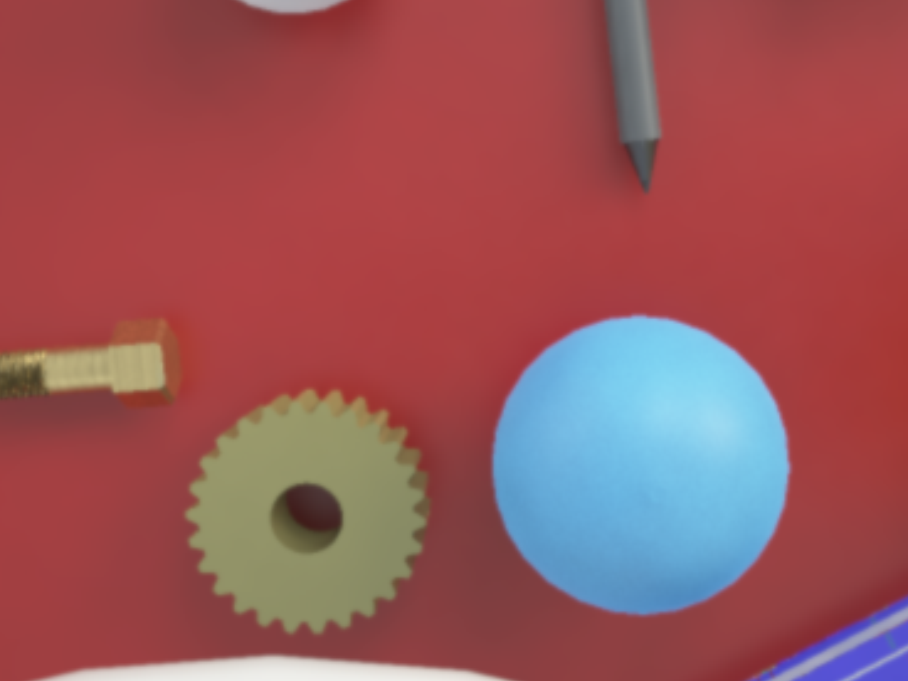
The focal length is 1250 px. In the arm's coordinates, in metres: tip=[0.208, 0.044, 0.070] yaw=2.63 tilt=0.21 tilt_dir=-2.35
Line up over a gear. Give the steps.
Gear: pixel (294, 553)
Going straight down, the gripper lands at: (484, 402)
Error right in the picture: about -0.038 m
Error up in the picture: about -0.028 m
Picture right, in the arm's axes = (cos(yaw), sin(yaw)) = (cos(2.63), sin(2.63)) = (-0.872, 0.490)
Picture up, in the arm's axes = (-sin(yaw), cos(yaw)) = (-0.490, -0.872)
Move = error right * picture right + error up * picture up = -0.038 * (-0.872, 0.490) + (-0.028) * (-0.490, -0.872) = (0.047, 0.006) m
Target = tip + move = (0.208, 0.044) + (0.047, 0.006) = (0.255, 0.050) m
Length of the move = sqrt(0.047^2 + 0.006^2) = 0.047 m
Lined up before the move (within 0.02 m)? 0.047 >= 0.02, so no
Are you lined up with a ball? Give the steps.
Ball: pixel (640, 465)
Going straight down, the gripper lands at: (484, 402)
Error right in the picture: about 0.027 m
Error up in the picture: about -0.003 m
Picture right, in the arm's axes = (cos(yaw), sin(yaw)) = (cos(2.63), sin(2.63)) = (-0.872, 0.490)
Picture up, in the arm's axes = (-sin(yaw), cos(yaw)) = (-0.490, -0.872)
Move = error right * picture right + error up * picture up = 0.027 * (-0.872, 0.490) + (-0.003) * (-0.490, -0.872) = (-0.022, 0.016) m
Target = tip + move = (0.208, 0.044) + (-0.022, 0.016) = (0.186, 0.060) m
Length of the move = sqrt((-0.022)^2 + 0.016^2) = 0.027 m
Lined up (within 0.02 m)? 0.027 >= 0.02, so no
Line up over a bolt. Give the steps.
Bolt: pixel (75, 368)
Going straight down, the gripper lands at: (484, 402)
Error right in the picture: about -0.081 m
Error up in the picture: about 0.008 m
Picture right, in the arm's axes = (cos(yaw), sin(yaw)) = (cos(2.63), sin(2.63)) = (-0.872, 0.490)
Picture up, in the arm's axes = (-sin(yaw), cos(yaw)) = (-0.490, -0.872)
Move = error right * picture right + error up * picture up = -0.081 * (-0.872, 0.490) + 0.008 * (-0.490, -0.872) = (0.067, -0.047) m
Target = tip + move = (0.208, 0.044) + (0.067, -0.047) = (0.275, -0.003) m
Length of the move = sqrt(0.067^2 + (-0.047)^2) = 0.082 m
Lined up before the move (within 0.02 m)? 0.082 >= 0.02, so no
